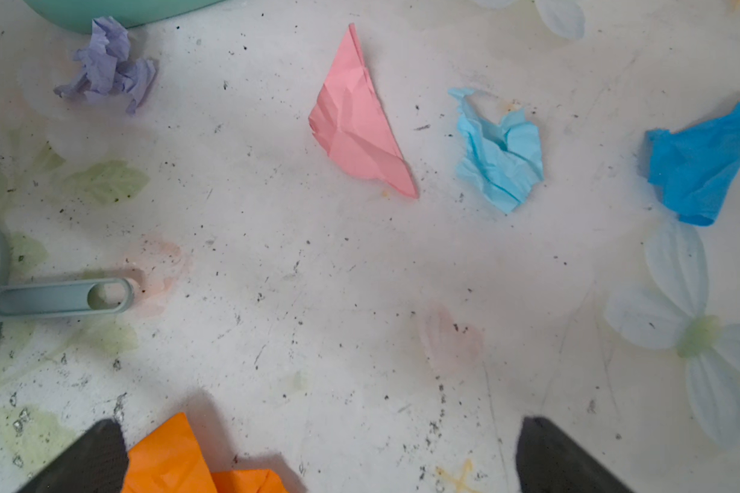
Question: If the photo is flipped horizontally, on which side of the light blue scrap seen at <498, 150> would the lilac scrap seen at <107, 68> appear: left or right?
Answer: right

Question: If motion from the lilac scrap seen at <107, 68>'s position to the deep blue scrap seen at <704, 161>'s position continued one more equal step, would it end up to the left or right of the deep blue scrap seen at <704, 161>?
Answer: right

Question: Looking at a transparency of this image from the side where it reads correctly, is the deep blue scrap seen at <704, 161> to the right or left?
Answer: right

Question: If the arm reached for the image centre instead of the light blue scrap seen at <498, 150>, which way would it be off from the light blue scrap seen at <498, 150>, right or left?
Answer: left

